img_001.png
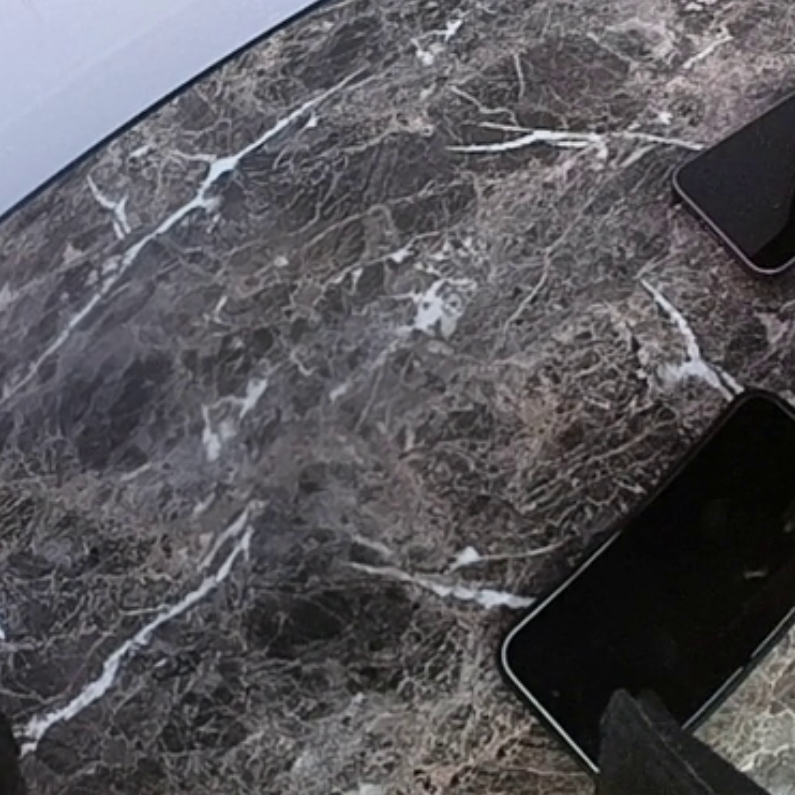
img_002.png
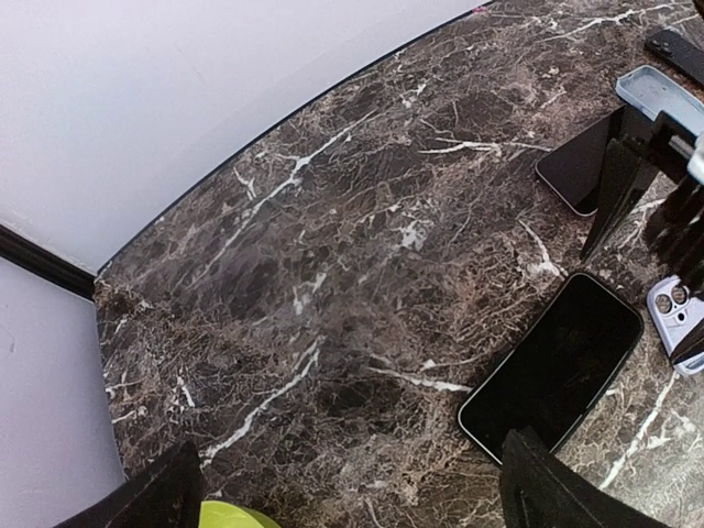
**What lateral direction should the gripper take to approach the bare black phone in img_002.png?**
right

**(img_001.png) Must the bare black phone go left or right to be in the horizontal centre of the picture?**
left

